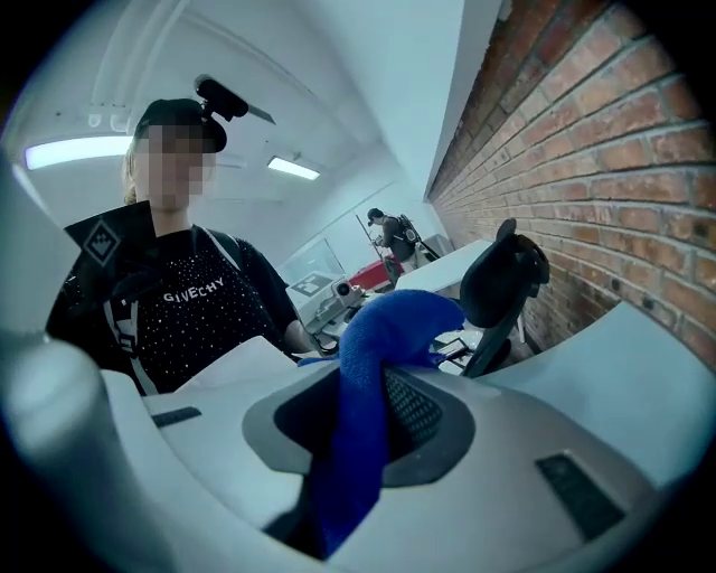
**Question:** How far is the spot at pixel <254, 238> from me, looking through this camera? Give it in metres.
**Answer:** 3.570 m.

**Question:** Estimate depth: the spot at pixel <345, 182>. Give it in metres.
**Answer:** 3.609 m.

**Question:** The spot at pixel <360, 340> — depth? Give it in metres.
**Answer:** 0.099 m.

